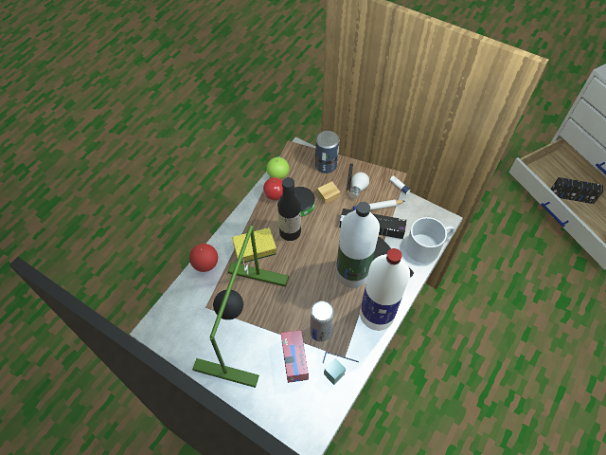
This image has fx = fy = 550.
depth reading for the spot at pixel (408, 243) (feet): 4.8
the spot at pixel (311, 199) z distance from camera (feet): 5.1
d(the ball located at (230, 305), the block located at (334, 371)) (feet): 1.0
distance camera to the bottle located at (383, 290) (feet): 3.9
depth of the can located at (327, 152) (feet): 5.1
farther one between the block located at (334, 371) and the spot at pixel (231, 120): spot at pixel (231, 120)
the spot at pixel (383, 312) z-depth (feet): 4.2
